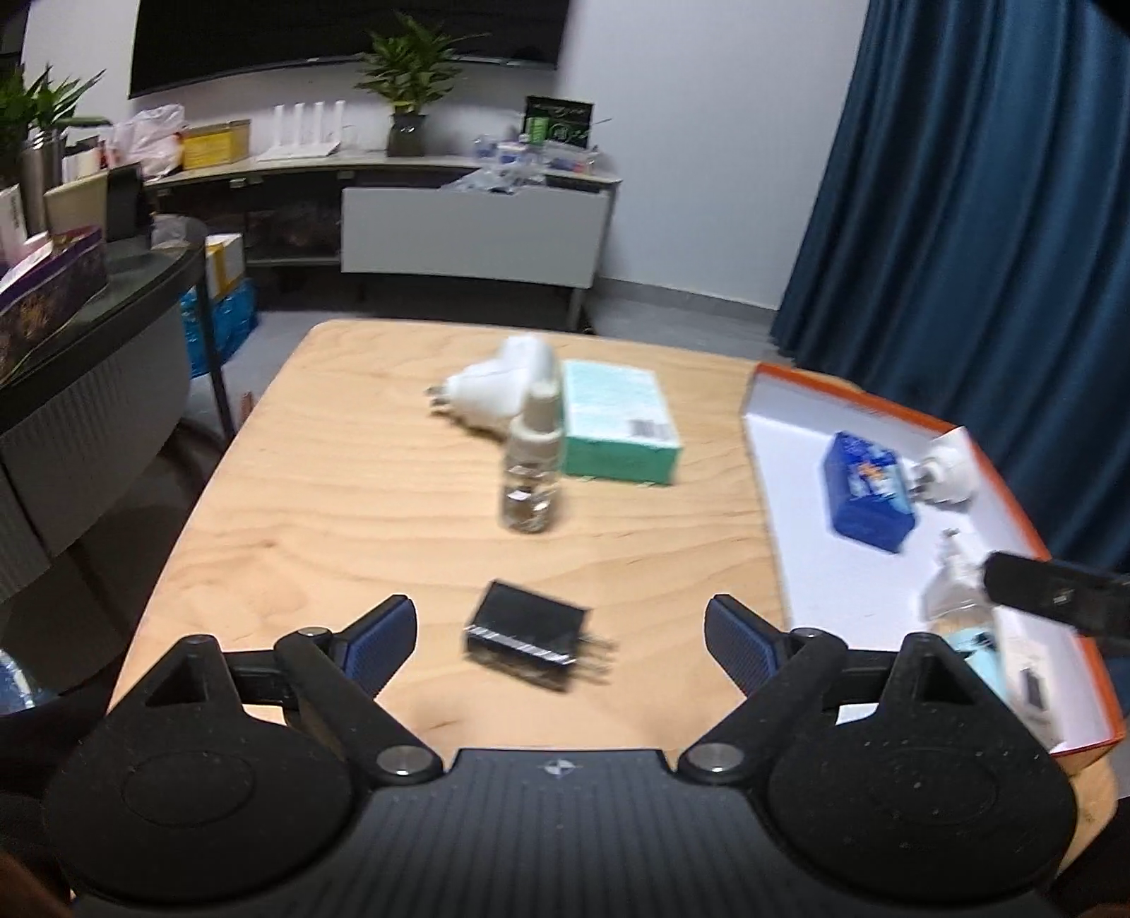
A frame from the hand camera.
Question: With y measured upward from the image's bottom edge, is the y of the low TV console less than the y of the small spray bottle at 534,470?
Answer: No

Question: Scanning the photo bottom row first and moving up, which gets encountered earlier, the black charger or the small spray bottle at 534,470?
Answer: The black charger

Question: After exchanging the positions of the black charger and the low TV console, would the camera see the low TV console as the more distant of the two?
Answer: No

Question: Suppose you list the objects from nearest to farthest relative to the camera. Is the small spray bottle at 534,470 listed later than the low TV console?
Answer: No

Question: If detections are sorted by top-left-origin y in ascending order, which comes first, the low TV console or the black charger?
Answer: The low TV console

